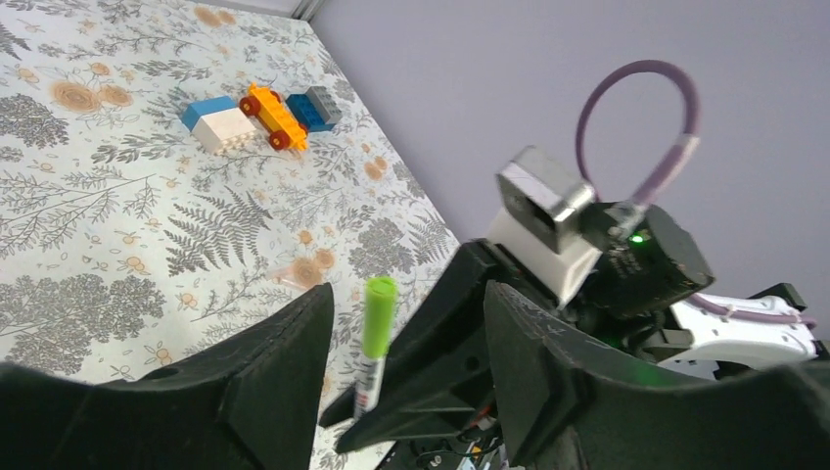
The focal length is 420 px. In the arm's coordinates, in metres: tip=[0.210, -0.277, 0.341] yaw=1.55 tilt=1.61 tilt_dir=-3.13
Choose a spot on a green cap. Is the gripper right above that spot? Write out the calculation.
Green cap: pixel (382, 288)
Where the gripper would land: (385, 308)
Gap right in the picture ≈ -0.007 m
Gap up in the picture ≈ 0.002 m
Picture right, in the arm's axes = (cos(yaw), sin(yaw)) = (cos(1.55), sin(1.55)) = (0.021, 1.000)
Picture up, in the arm's axes = (-sin(yaw), cos(yaw)) = (-1.000, 0.021)
Move = gap right × picture right + gap up × picture up = -0.007 × (0.021, 1.000) + 0.002 × (-1.000, 0.021) = (-0.002, -0.007) m
New position = tip + move = (0.210, -0.277) + (-0.002, -0.007) = (0.208, -0.284) m
Length of the move = √((-0.002)² + (-0.007)²) = 0.007 m
Lined up (within 0.02 m)? 0.007 < 0.02, so yes
